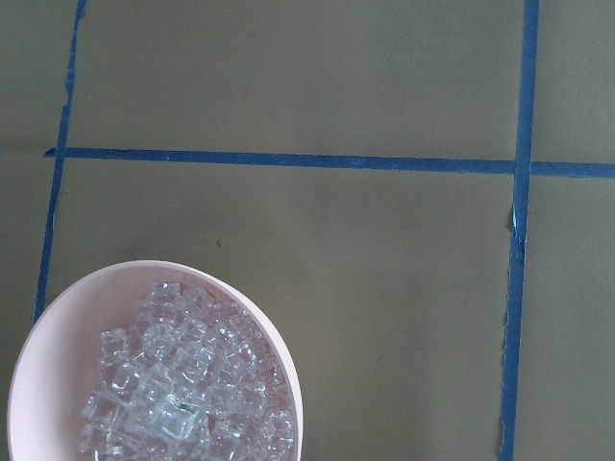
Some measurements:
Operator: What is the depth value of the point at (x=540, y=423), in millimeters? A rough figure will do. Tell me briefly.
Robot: Approximately 313 millimetres.
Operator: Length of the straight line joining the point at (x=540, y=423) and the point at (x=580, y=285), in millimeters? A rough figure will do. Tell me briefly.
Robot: approx 101 millimetres
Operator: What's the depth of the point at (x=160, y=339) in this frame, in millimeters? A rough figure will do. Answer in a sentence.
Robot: Its depth is about 332 millimetres.
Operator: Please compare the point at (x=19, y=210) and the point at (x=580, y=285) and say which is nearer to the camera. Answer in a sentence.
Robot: The point at (x=580, y=285) is closer.
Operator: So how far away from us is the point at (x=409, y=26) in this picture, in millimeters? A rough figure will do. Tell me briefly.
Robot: Looks like 358 millimetres.
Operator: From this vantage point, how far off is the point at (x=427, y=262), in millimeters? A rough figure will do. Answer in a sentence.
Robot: The camera is 340 millimetres from the point at (x=427, y=262).
